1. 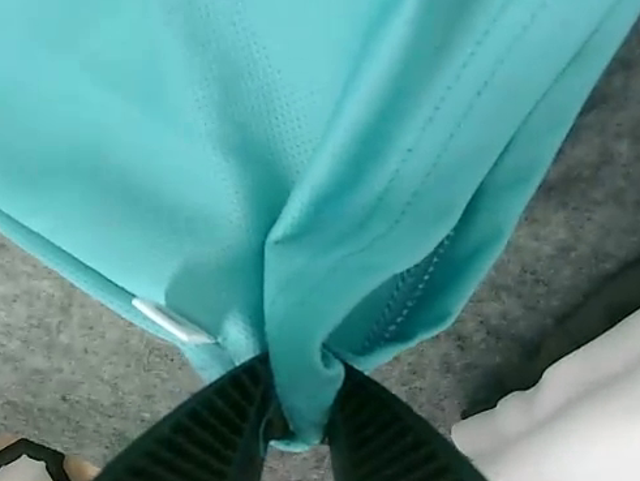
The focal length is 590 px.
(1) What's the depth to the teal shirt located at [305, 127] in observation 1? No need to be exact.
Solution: 15 centimeters
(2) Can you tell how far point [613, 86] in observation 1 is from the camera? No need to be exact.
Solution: 14 centimeters
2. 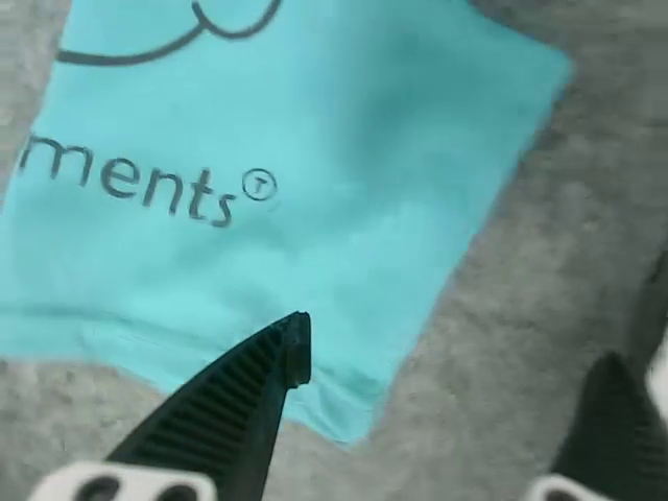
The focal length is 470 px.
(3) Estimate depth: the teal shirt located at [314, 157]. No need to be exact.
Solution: 17 centimeters
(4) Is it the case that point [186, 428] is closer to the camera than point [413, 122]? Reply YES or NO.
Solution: YES
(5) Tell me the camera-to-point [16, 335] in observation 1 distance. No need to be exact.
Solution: 22 centimeters
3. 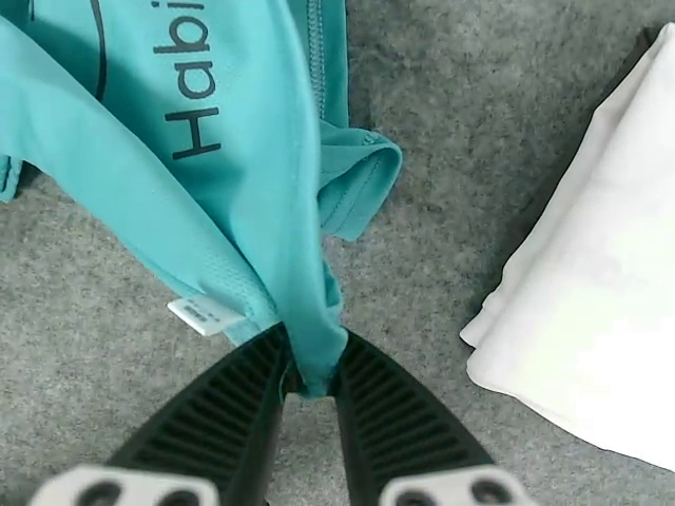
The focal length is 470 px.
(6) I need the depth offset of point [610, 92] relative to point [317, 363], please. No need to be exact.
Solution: 11 centimeters
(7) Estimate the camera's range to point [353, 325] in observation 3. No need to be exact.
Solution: 24 centimeters
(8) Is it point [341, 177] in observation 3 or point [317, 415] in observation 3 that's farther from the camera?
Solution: point [317, 415] in observation 3
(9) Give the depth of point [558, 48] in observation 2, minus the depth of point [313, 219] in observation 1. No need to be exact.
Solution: 2 centimeters
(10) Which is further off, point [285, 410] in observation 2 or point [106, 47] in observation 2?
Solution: point [285, 410] in observation 2
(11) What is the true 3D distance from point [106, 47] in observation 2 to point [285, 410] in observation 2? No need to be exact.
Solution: 16 centimeters
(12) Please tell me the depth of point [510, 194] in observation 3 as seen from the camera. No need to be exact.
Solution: 24 centimeters
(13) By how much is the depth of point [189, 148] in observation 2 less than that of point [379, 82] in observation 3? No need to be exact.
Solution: 5 centimeters
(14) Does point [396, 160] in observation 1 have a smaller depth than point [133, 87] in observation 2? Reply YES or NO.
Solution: YES
